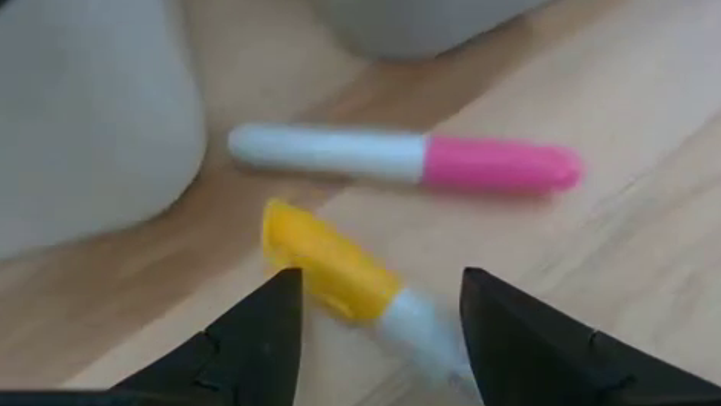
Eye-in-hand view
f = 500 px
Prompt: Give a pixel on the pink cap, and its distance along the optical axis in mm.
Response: x=502, y=164, 126 millimetres

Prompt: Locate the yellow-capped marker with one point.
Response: x=345, y=276

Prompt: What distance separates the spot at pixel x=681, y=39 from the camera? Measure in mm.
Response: 154 millimetres

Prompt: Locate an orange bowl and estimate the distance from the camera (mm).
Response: This image doesn't seem to have an orange bowl in it.

